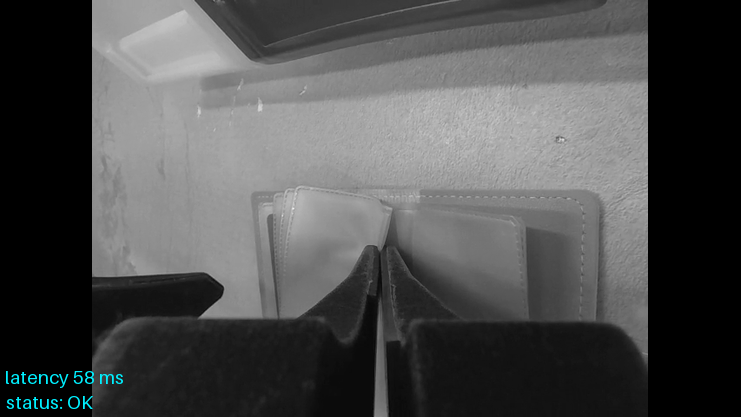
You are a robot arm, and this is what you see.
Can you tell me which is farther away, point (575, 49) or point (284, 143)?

That would be point (284, 143).

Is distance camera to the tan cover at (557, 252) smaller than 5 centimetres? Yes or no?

No

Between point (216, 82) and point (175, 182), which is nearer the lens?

Pretty sure it's point (216, 82).

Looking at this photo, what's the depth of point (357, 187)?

16.3 centimetres, roughly.

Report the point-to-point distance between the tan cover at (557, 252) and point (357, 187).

Roughly 8.4 centimetres.

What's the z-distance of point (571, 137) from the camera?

It's roughly 10.4 centimetres from the lens.

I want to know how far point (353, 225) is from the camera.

Roughly 15.4 centimetres.

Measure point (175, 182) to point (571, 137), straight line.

About 27.6 centimetres, straight-line.

